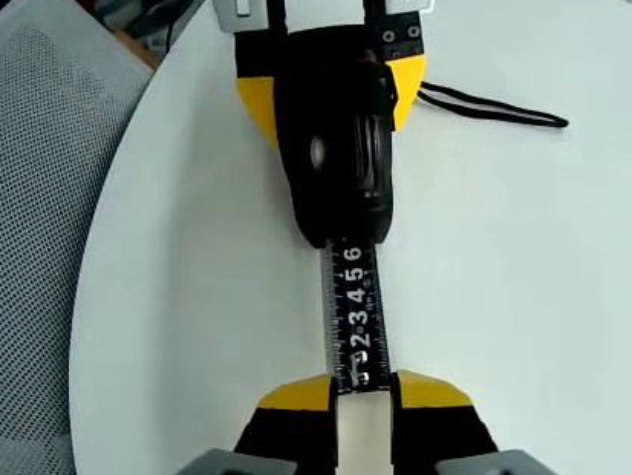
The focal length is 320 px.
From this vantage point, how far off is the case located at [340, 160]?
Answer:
The depth is 4.5 inches.
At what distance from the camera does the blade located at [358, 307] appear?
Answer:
Looks like 5.2 inches.
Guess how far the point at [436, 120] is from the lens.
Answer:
Roughly 7.4 inches from the viewpoint.
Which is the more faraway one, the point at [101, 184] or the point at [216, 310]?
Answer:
My answer is the point at [101, 184].
